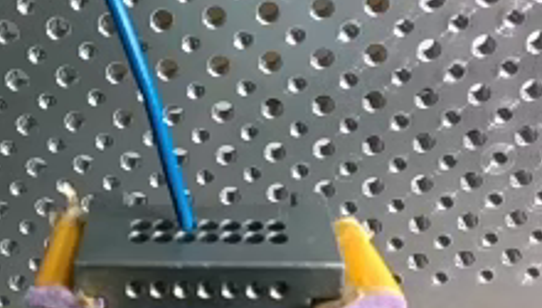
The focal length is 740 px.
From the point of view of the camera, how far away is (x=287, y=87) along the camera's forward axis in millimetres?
292

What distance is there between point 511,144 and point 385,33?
0.238ft

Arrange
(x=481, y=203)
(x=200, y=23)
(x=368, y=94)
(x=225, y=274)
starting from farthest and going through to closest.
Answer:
(x=481, y=203) > (x=368, y=94) > (x=200, y=23) > (x=225, y=274)

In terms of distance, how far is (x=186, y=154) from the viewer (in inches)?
11.98

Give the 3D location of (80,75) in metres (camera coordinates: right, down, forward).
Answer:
(-0.075, -0.031, 0.284)

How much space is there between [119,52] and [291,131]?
77mm

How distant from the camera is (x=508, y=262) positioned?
0.341m

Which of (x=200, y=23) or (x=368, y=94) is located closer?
(x=200, y=23)

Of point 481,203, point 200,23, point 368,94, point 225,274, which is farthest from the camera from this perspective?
point 481,203

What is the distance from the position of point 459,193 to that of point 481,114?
0.037 meters

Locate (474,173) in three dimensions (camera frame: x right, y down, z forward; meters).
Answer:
(0.084, 0.008, 0.318)

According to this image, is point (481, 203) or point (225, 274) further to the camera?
point (481, 203)

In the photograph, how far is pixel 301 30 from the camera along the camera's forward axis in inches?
11.23

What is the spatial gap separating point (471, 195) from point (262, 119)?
0.096 metres

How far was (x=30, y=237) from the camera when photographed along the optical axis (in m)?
0.321

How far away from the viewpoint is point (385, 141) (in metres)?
0.307

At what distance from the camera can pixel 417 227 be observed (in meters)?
0.332

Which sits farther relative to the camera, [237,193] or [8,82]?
[237,193]

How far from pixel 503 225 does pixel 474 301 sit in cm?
4.3

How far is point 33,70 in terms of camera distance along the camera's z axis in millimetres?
282

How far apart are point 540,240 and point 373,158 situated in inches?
3.38

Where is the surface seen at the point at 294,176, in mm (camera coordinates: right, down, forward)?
(10, 9, 313)

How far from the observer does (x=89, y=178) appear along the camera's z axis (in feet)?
1.010
